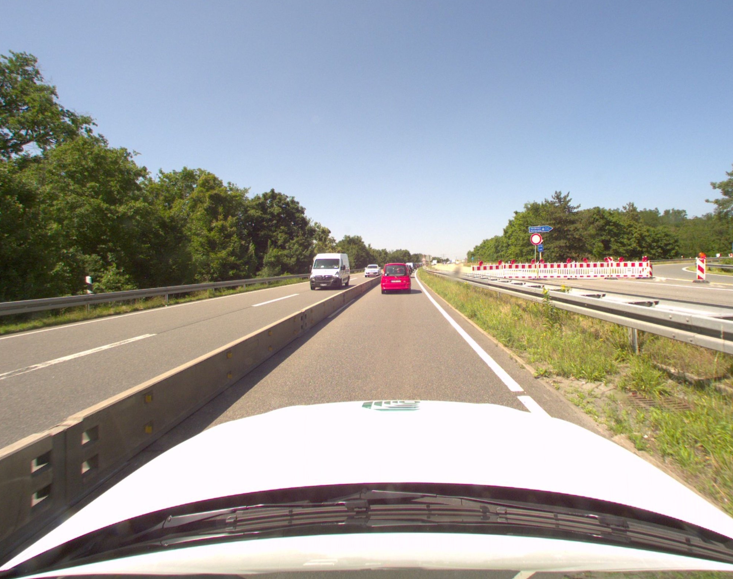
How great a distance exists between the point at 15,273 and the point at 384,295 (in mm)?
14081

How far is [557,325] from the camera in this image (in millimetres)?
6695

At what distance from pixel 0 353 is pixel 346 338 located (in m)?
6.54

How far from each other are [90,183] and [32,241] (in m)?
7.79

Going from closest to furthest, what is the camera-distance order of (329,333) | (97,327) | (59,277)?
1. (329,333)
2. (97,327)
3. (59,277)

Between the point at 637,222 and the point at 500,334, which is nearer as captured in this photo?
the point at 500,334

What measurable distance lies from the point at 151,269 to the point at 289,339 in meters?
20.2

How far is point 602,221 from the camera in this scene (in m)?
56.7

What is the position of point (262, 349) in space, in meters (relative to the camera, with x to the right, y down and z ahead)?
(-1.65, 0.93, 5.89)

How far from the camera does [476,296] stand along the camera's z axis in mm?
12250

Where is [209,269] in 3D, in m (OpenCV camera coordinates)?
(-13.06, -1.75, 30.76)

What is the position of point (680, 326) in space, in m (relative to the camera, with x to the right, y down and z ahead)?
(3.31, 0.38, 3.62)

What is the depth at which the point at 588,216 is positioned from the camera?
169 ft

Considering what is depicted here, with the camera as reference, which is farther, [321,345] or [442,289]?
[442,289]

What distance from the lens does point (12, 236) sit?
14.1 m

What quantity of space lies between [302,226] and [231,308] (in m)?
40.4

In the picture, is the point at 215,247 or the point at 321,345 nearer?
the point at 321,345

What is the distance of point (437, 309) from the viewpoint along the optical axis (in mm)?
12267

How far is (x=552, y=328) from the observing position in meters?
6.16

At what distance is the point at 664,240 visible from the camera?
65743mm

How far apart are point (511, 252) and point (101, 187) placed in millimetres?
57802

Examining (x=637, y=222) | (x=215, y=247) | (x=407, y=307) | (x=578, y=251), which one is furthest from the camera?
(x=637, y=222)

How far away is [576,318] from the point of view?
5.68 m
